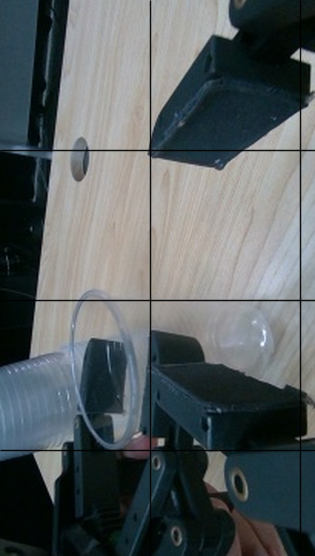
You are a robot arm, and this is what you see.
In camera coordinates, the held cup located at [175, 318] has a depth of 0.160 m.
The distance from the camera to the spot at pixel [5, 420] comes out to 0.182 m.
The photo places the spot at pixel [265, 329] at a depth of 0.200 m.
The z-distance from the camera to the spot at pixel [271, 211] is 0.206 m.
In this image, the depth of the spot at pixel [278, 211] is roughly 0.202 m.
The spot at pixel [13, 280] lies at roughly 1.527 m from the camera.
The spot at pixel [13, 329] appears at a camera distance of 1.511 m.
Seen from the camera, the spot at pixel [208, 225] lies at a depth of 0.247 m.
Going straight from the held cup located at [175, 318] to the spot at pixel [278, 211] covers 0.097 m.
